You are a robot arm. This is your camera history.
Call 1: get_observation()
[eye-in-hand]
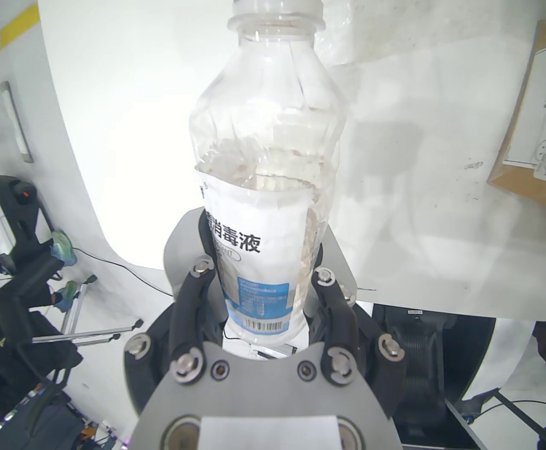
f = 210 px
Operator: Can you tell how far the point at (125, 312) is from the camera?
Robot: The point at (125, 312) lies at roughly 153.8 cm from the camera.
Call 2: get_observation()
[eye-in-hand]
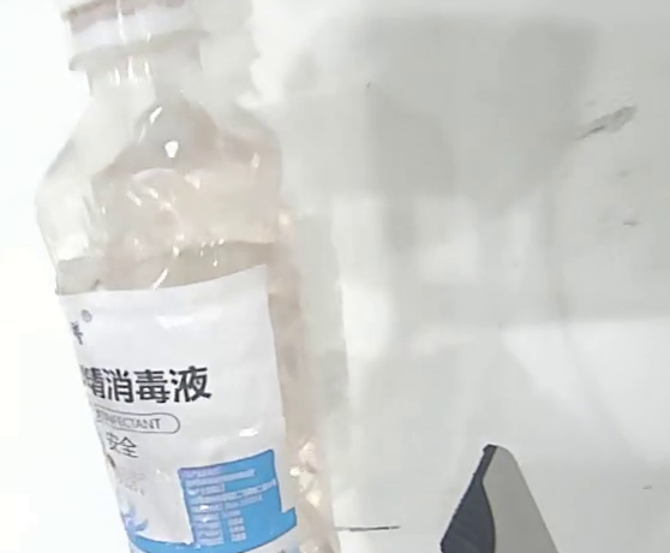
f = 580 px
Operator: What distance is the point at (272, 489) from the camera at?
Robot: In camera coordinates, the point at (272, 489) has a depth of 13.7 cm.
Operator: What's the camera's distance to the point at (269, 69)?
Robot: The distance between the lens and the point at (269, 69) is 16.9 cm.
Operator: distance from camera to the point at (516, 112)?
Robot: From the viewpoint of this photo, the point at (516, 112) is 17.5 cm away.
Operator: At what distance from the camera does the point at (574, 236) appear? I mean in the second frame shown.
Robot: The photo places the point at (574, 236) at a depth of 18.4 cm.
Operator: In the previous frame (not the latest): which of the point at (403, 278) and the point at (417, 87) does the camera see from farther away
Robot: Between the point at (403, 278) and the point at (417, 87), the object deeper in the scene is the point at (403, 278).
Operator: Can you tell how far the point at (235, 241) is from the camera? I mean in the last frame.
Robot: From the lens, the point at (235, 241) is about 12.9 cm away.
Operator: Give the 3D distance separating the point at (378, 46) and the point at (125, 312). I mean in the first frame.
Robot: The Euclidean distance from the point at (378, 46) to the point at (125, 312) measures 199.7 cm.
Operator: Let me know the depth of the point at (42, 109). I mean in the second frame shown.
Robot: The point at (42, 109) sits 16.8 cm from the camera.
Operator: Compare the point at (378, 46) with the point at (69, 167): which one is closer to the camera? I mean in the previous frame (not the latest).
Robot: In the depth comparison of the point at (378, 46) and the point at (69, 167), the closer one is the point at (378, 46).
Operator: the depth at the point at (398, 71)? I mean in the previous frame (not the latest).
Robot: Relative to the camera, the point at (398, 71) sits at a depth of 13.7 cm.
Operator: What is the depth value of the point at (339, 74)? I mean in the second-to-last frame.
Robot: The depth of the point at (339, 74) is 14.8 cm.
